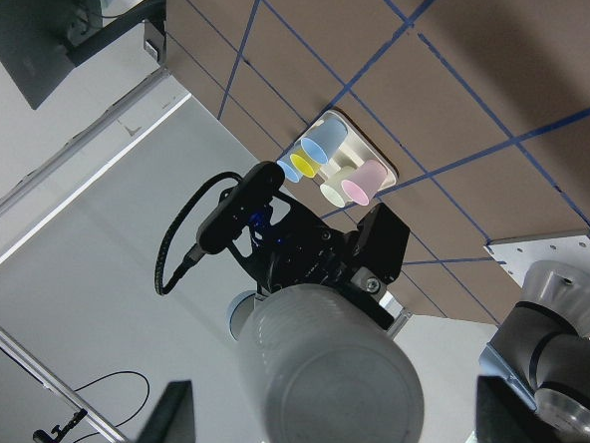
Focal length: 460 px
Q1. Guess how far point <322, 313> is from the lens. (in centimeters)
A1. 18.0 centimeters

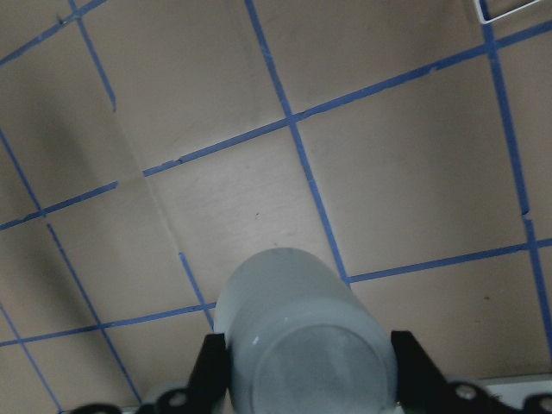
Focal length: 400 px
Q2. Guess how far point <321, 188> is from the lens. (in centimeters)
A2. 54.6 centimeters

